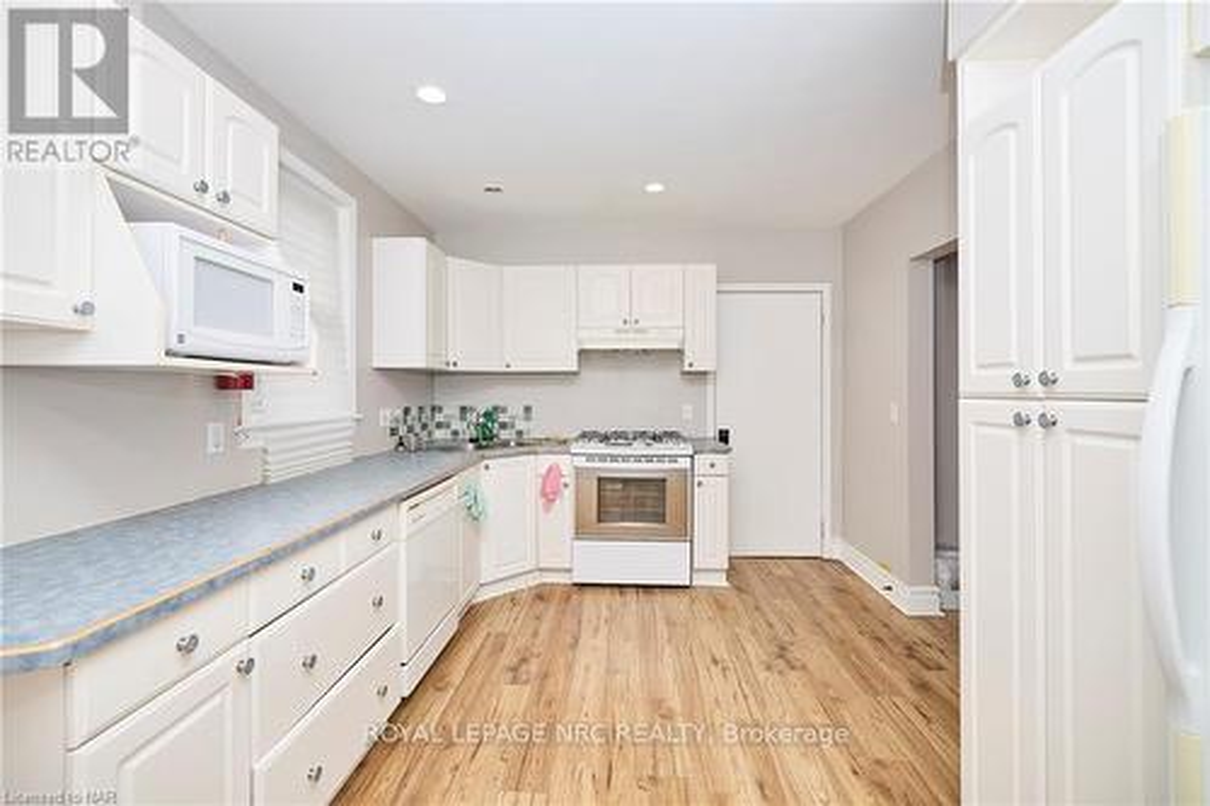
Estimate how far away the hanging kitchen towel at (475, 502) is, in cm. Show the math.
Endpoints: (470, 483), (476, 521)
Actual span ≈ 22.5 cm
Span in the image = sqrt((476 - 470)^2 + (521 - 483)^2) = 38 px
Focal length ≈ 530 px
Distance from the camera = focal length * actual span / span in the image = 530 * 22.5 / 38 = 313.8 cm
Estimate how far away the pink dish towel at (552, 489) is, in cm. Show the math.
Endpoints: (554, 461), (550, 509)
Actual span ≈ 32.0 cm
Span in the image = sqrt((554 - 550)^2 + (509 - 461)^2) = 48 px
Distance from the camera = focal length * actual span / span in the image = 530 * 32.0 / 48 = 353.3 cm
